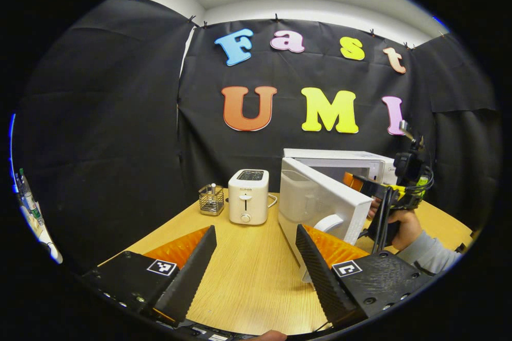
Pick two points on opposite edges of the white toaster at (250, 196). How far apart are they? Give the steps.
Physical span: about 11.6 cm
Edges: (228, 196), (267, 196)
Span in pixels = 267 - 228 = 39 px
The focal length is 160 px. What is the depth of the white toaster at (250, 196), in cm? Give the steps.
Distance = focal length * physical span / span in pixels = 160 * 11.6 / 39 = 47.6 cm
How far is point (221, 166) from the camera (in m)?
0.955
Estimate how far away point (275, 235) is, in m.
0.431
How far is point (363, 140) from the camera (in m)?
0.828
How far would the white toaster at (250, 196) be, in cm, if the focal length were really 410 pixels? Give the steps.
Distance = focal length * physical span / span in pixels = 410 * 11.6 / 39 = 121.9 cm
